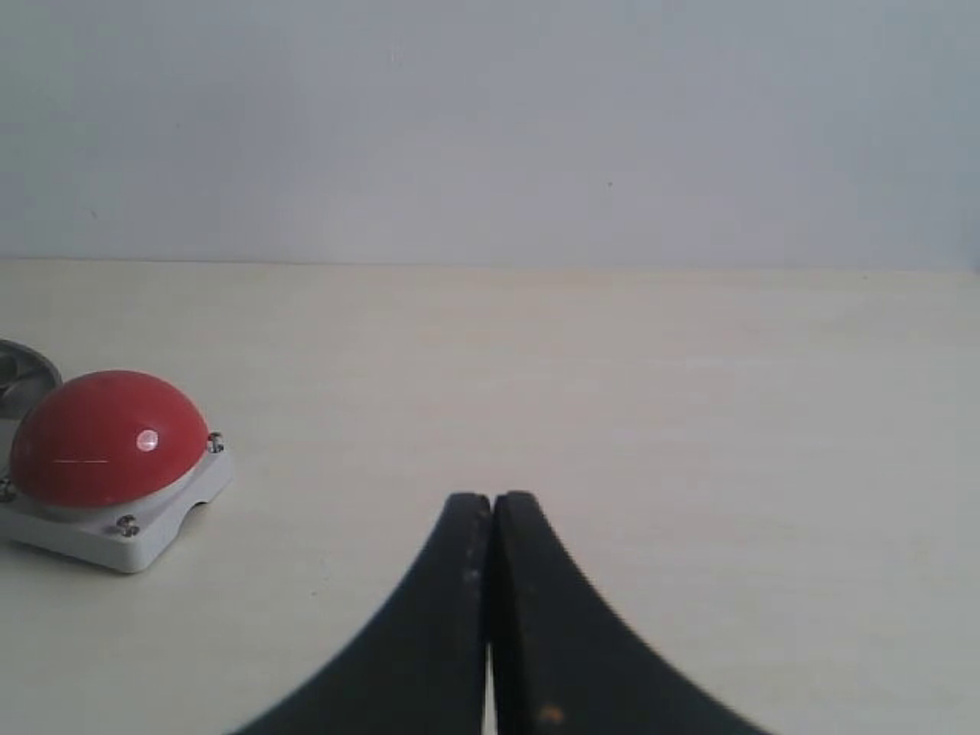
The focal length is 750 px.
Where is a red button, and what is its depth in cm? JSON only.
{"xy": [114, 435], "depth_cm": 34.7}
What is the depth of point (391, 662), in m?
0.07
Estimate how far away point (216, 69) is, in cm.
59.2
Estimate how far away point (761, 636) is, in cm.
34.7
